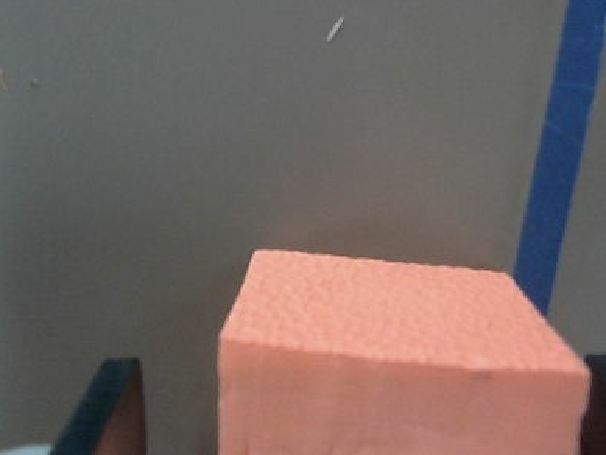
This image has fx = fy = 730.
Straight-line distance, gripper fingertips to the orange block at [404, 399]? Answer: ~2 in
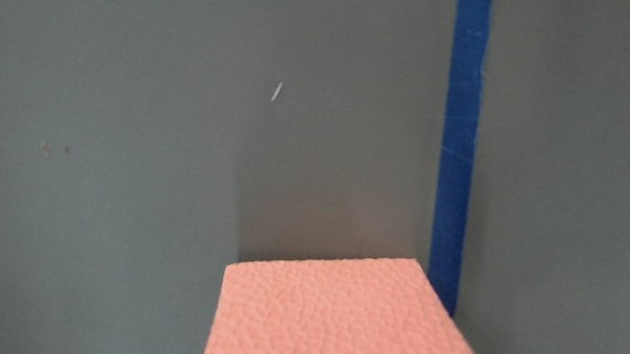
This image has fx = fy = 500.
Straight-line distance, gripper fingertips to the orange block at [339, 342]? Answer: ~2 in
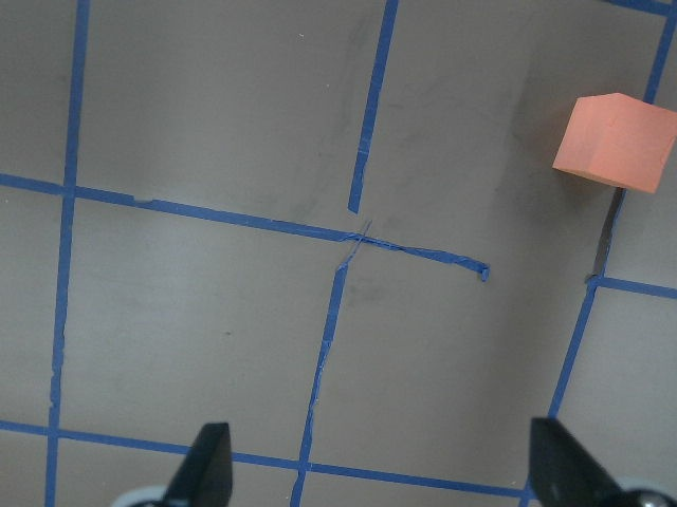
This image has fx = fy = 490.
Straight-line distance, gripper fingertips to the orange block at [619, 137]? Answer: ~13 in
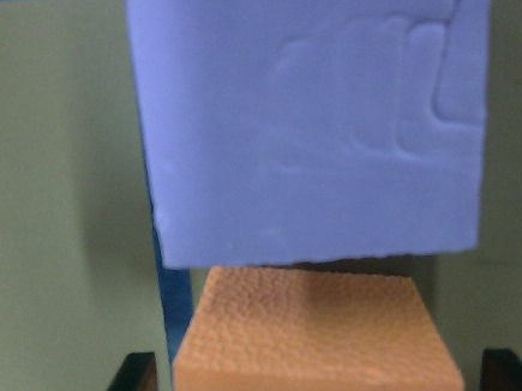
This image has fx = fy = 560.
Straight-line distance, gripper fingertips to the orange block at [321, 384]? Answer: ~2 in
